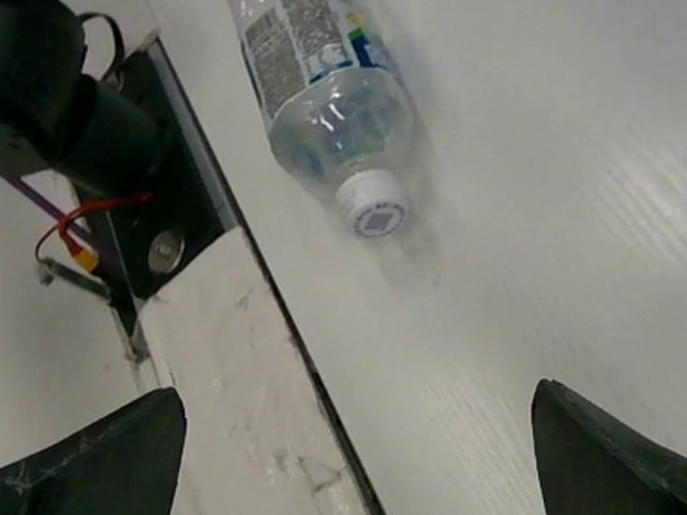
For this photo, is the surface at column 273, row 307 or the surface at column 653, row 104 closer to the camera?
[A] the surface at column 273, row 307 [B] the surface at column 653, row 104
B

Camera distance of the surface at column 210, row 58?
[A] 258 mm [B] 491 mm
B

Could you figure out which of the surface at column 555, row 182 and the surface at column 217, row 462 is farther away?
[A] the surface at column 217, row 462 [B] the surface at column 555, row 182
A

